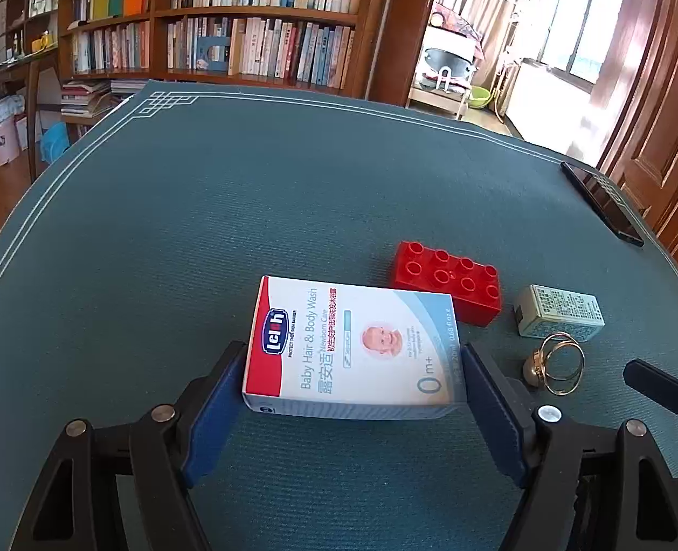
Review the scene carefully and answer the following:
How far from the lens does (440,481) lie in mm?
120

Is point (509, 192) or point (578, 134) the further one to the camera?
point (578, 134)

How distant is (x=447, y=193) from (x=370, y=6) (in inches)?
30.56

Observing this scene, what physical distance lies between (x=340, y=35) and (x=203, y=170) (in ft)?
2.799

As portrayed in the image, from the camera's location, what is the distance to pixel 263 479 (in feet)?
0.370

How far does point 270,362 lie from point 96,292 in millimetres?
128

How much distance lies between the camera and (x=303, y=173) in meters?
0.254

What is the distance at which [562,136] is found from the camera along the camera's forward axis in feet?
7.029

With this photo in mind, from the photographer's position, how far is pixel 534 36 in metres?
2.694

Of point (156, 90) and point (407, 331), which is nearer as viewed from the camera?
point (407, 331)

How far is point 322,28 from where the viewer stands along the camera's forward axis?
31.38 inches

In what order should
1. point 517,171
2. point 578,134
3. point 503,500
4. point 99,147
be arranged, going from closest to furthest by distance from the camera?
1. point 503,500
2. point 99,147
3. point 517,171
4. point 578,134

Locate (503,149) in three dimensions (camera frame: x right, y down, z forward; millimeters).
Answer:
(216, -165, 376)

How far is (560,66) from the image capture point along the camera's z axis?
2232mm

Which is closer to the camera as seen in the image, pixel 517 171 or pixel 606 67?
pixel 517 171

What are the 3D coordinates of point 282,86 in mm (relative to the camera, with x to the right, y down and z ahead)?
(-185, -597, 922)

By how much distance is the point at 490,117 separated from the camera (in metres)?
3.400

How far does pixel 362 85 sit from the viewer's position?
0.957 m

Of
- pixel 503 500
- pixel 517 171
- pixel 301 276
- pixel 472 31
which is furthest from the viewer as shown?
pixel 472 31

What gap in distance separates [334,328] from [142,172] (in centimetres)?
22.2

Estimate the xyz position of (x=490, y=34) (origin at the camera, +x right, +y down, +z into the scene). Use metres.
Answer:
(1.987, -3.186, 3.203)

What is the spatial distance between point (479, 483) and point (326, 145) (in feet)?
0.935

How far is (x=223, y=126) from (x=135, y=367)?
25.0 cm
